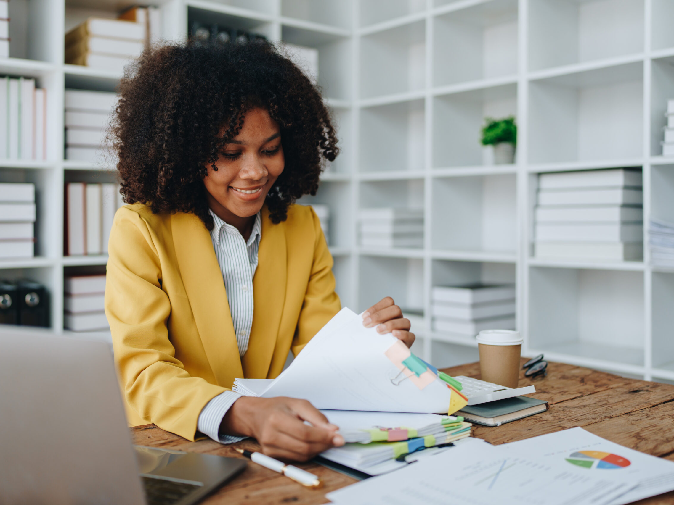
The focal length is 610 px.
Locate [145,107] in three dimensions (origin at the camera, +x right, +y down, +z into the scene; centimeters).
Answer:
(-43, -33, 135)

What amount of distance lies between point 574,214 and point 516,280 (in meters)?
0.39

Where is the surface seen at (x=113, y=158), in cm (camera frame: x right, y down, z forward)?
(-57, -24, 152)

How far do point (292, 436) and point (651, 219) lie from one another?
1.73m

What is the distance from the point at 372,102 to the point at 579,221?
1.17 metres

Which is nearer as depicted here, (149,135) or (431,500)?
(431,500)

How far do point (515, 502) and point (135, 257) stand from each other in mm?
821

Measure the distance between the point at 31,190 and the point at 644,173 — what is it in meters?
2.19

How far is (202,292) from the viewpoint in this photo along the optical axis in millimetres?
1266

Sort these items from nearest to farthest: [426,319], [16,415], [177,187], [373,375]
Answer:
[16,415]
[373,375]
[177,187]
[426,319]

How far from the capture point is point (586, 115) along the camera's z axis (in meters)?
2.61

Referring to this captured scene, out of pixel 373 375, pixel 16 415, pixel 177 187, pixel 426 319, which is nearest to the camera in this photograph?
pixel 16 415

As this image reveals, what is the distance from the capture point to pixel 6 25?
216cm

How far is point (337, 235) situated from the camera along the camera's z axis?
3.19m

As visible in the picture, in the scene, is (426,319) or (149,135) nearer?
(149,135)

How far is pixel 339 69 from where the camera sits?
10.3 ft

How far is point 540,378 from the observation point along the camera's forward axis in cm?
131

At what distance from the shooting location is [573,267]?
2395mm

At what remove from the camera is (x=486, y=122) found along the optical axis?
113 inches

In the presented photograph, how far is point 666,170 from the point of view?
2.17 m

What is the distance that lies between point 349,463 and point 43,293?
1.82m

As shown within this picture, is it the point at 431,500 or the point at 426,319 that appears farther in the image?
the point at 426,319

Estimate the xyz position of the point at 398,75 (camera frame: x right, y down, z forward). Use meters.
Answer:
(0.32, -0.93, 3.22)
